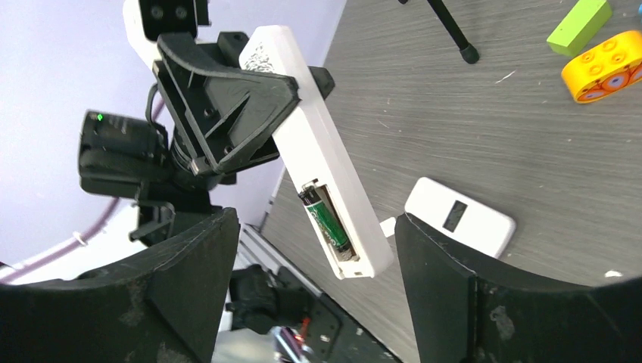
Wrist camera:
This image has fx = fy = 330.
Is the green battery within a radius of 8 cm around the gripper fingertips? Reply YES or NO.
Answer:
YES
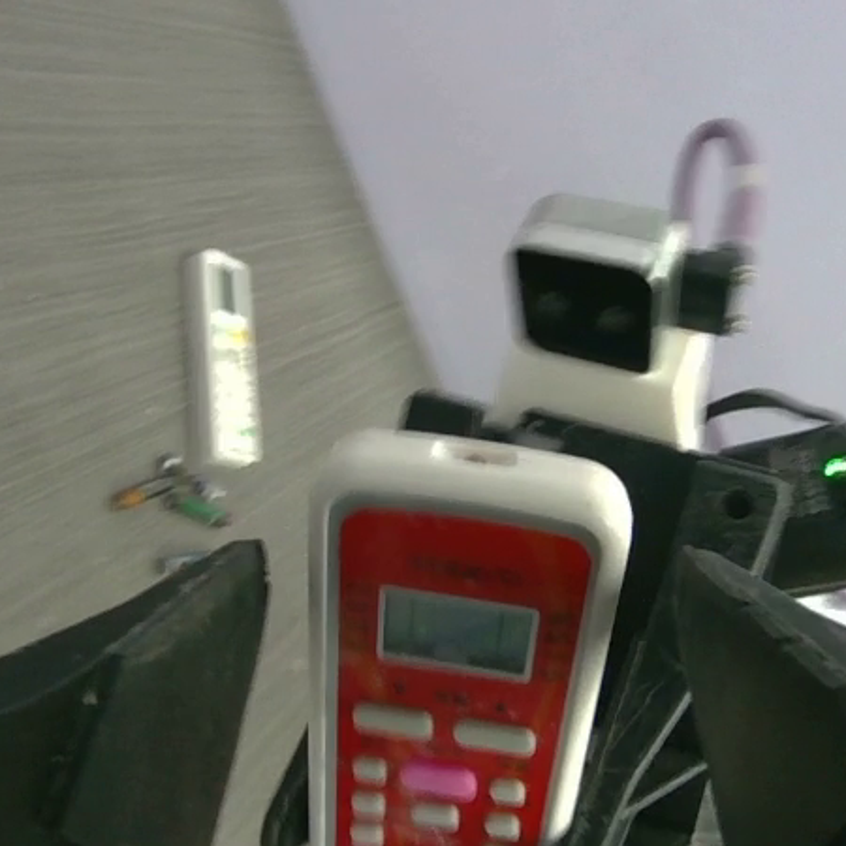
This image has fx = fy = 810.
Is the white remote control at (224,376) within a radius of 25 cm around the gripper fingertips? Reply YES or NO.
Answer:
NO
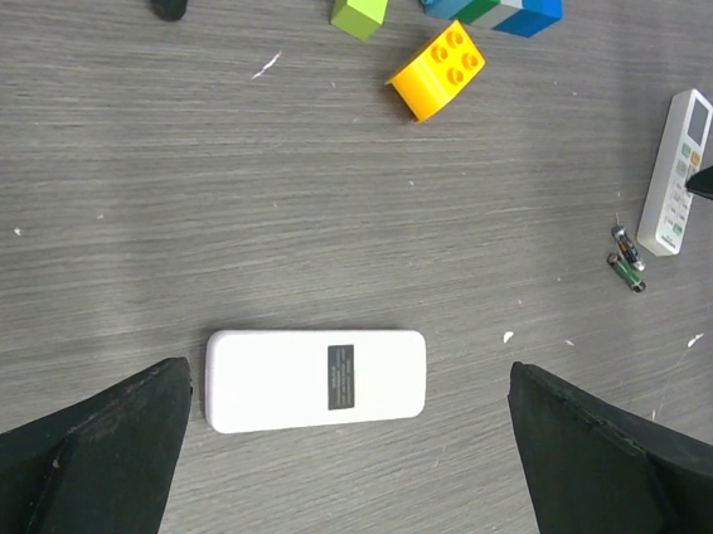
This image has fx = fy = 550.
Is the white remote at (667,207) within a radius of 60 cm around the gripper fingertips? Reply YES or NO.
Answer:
YES
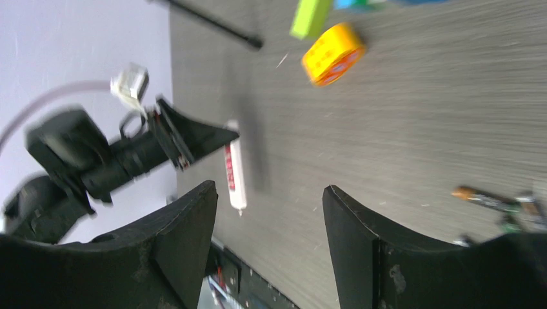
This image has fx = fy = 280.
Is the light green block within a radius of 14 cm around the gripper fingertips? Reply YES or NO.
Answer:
NO
